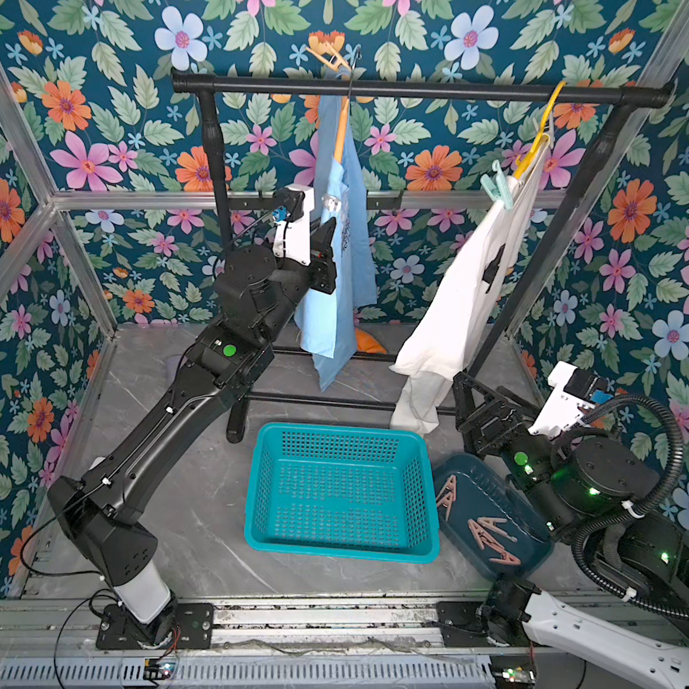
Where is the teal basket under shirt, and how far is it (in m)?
(367, 498), 0.902 m
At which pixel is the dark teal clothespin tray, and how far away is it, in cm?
(478, 505), 89.0 cm
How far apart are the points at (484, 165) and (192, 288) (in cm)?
76.7
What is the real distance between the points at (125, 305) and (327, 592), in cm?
91.5
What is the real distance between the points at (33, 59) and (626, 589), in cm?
114.3
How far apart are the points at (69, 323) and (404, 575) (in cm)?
97.3
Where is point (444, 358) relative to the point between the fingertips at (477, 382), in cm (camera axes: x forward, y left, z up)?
14.4, -0.7, 3.5
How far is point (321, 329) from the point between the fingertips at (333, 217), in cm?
16.6
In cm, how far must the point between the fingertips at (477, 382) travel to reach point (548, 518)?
19.2
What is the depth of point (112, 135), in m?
0.849
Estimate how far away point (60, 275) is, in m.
1.030
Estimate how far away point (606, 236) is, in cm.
90.7
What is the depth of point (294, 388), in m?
1.095
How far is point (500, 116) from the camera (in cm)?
83.0
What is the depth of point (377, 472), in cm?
94.3
